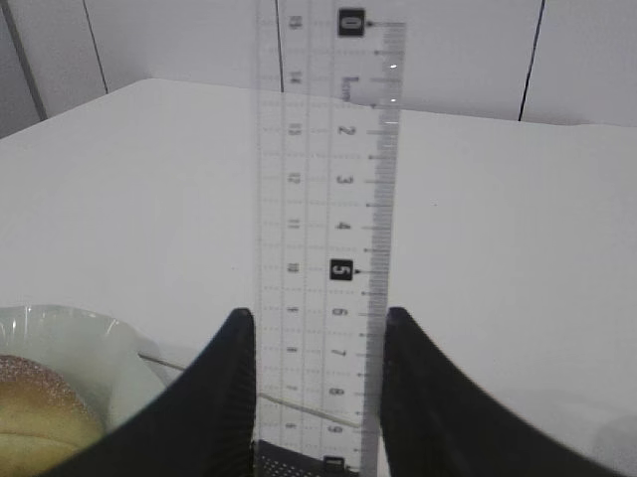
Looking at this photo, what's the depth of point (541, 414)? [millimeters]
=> 305 millimeters
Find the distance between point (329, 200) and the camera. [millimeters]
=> 102 millimeters
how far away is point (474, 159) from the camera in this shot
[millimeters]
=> 622 millimeters
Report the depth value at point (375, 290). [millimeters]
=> 106 millimeters
